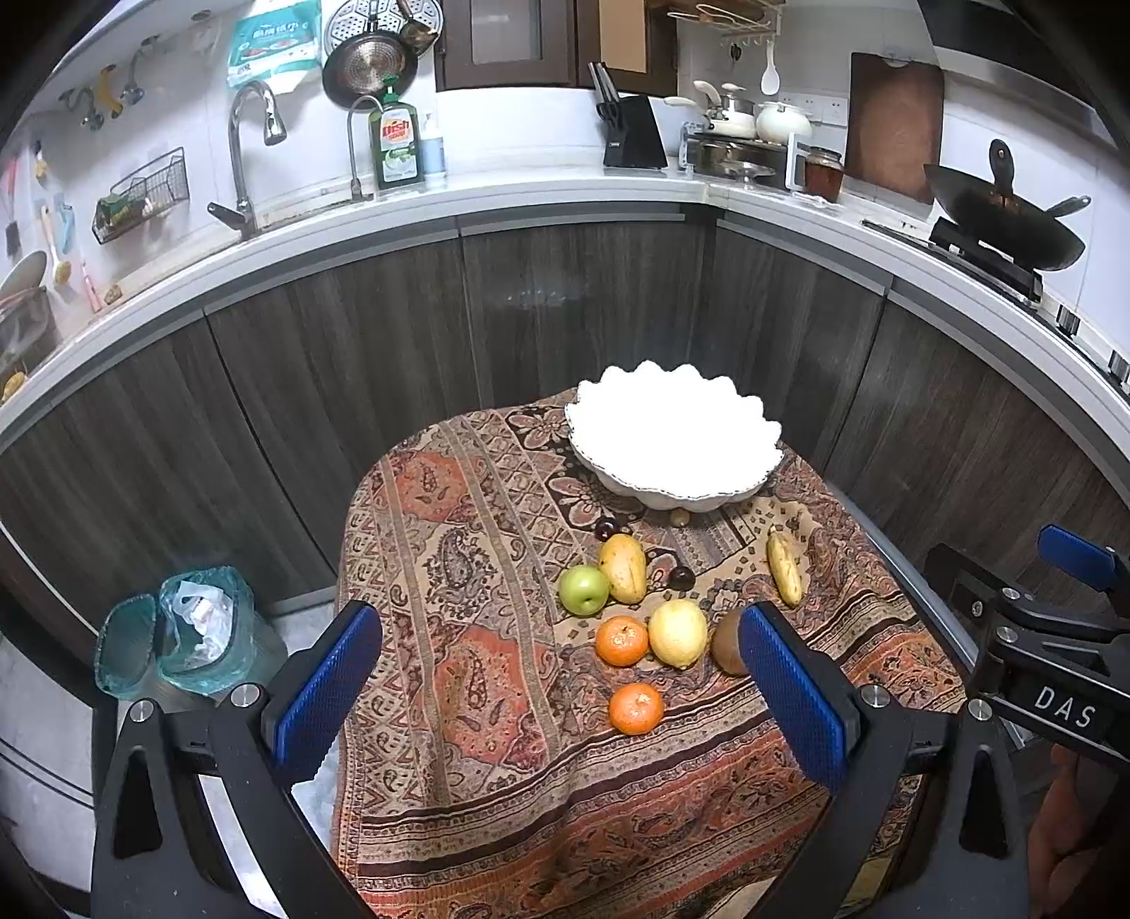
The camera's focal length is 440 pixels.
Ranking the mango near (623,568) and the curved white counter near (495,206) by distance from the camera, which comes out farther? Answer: Out of the mango near (623,568) and the curved white counter near (495,206), the one further from the camera is the curved white counter.
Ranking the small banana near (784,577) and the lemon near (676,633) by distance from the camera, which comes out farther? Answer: Out of the small banana near (784,577) and the lemon near (676,633), the one further from the camera is the small banana.
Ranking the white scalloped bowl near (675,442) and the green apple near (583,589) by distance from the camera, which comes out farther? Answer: Out of the white scalloped bowl near (675,442) and the green apple near (583,589), the one further from the camera is the white scalloped bowl.
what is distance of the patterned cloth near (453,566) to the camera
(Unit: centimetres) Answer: The patterned cloth near (453,566) sits 45.3 cm from the camera.
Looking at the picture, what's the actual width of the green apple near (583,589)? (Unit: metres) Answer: The width of the green apple near (583,589) is 0.051 m.
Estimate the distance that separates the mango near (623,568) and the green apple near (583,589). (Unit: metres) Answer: Taking depth into account, the mango near (623,568) and the green apple near (583,589) are 0.051 m apart.
